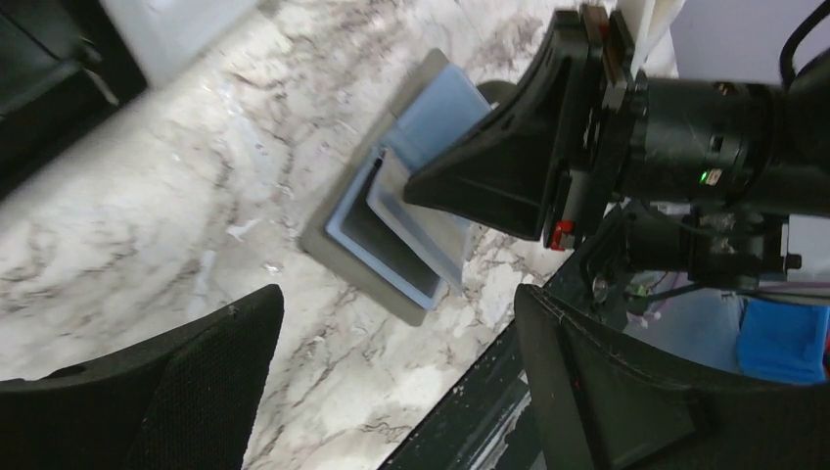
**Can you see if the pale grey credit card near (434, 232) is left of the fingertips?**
no

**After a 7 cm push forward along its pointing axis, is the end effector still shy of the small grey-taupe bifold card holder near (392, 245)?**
yes

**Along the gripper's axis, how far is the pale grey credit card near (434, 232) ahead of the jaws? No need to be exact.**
4 in

